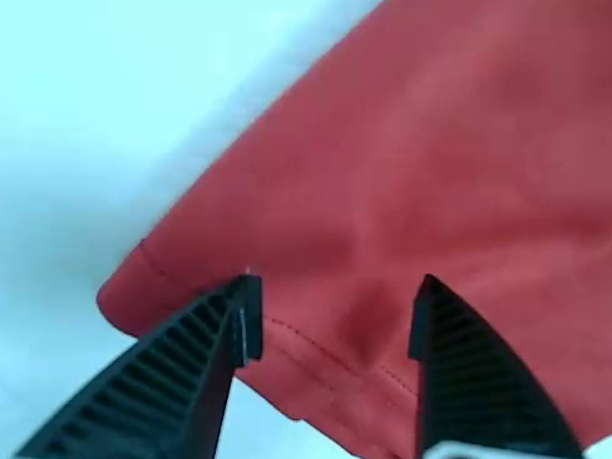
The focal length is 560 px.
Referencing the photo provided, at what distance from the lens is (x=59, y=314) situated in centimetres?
15.3

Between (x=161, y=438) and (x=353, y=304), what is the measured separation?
0.260 feet

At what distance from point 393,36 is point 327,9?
0.050ft

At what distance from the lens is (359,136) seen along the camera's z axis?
5.12 inches

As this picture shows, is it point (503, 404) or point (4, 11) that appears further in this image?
point (4, 11)

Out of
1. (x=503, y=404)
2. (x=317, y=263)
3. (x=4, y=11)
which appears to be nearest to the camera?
(x=503, y=404)

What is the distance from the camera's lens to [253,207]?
0.136 meters

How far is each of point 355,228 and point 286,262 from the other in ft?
0.065

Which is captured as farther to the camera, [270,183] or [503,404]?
[270,183]

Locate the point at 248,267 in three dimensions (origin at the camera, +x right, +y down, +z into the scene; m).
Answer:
(-0.015, 0.010, 0.145)

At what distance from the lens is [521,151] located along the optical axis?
0.457 feet

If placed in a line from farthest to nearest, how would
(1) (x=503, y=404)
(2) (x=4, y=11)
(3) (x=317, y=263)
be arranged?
(3) (x=317, y=263) > (2) (x=4, y=11) > (1) (x=503, y=404)

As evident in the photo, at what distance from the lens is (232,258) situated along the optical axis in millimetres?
143

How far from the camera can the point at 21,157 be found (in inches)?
5.14

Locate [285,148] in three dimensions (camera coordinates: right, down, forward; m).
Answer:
(-0.005, -0.019, 0.130)

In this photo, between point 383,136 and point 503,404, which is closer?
point 503,404

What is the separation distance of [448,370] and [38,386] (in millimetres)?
124

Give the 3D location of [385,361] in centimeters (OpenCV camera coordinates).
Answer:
(2.3, 3.8, 16.5)

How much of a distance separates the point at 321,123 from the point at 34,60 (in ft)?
0.210

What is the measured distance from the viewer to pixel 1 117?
12.6 cm

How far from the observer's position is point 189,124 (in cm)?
13.1

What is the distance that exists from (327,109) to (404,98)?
1.7 cm

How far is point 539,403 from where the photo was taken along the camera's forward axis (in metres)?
0.091
